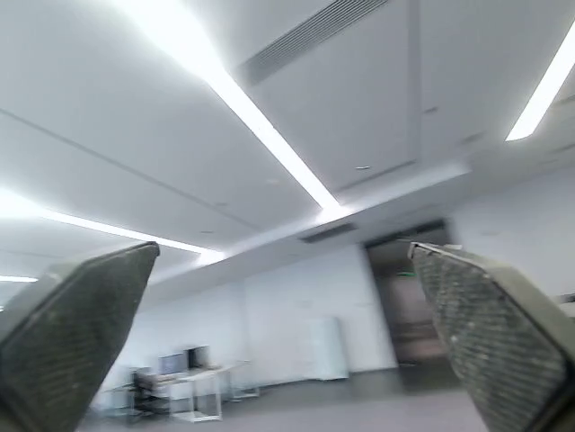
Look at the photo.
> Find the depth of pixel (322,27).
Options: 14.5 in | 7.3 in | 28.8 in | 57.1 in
57.1 in
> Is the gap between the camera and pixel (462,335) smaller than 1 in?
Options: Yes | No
No
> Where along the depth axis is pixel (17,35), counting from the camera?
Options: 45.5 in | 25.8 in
45.5 in
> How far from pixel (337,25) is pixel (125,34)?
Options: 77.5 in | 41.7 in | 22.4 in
41.7 in
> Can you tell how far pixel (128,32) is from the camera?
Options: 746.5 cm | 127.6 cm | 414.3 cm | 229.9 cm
127.6 cm
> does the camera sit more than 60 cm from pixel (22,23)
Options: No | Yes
Yes
